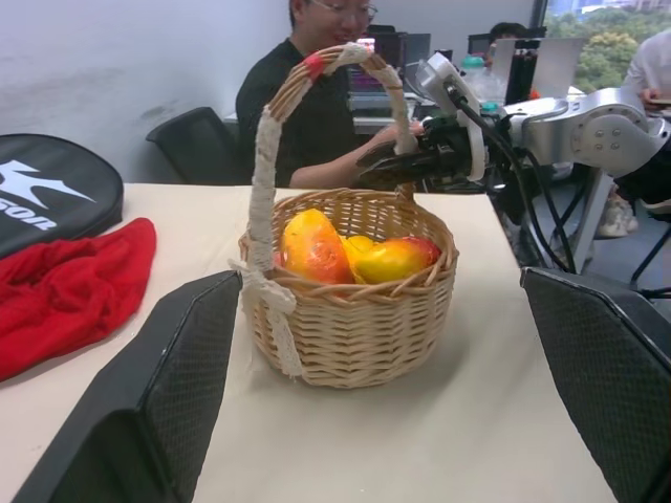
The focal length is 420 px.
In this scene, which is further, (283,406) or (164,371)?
(283,406)

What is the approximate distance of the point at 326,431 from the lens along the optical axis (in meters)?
0.30

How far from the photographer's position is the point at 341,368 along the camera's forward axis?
31.8 cm

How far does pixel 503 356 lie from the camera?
1.219 ft

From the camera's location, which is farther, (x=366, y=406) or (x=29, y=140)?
(x=29, y=140)

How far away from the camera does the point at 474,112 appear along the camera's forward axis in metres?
0.33

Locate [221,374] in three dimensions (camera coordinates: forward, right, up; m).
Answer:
(0.085, -0.023, -0.025)

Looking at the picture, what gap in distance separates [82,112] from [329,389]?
84.2 cm

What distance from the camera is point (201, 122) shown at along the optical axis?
112.2 centimetres

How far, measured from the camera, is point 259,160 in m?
0.24

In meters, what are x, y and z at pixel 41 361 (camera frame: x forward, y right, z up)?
(0.380, -0.273, -0.101)

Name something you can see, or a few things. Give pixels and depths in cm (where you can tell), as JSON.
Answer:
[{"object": "person", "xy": [316, 115]}, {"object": "basket", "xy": [350, 326], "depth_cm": 28.9}]

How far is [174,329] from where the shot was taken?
6.8cm

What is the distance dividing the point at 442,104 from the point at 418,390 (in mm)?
236

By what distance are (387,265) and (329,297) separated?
0.08m

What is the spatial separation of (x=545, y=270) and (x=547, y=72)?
1237mm

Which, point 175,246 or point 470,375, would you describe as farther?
point 175,246

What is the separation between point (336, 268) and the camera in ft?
1.09
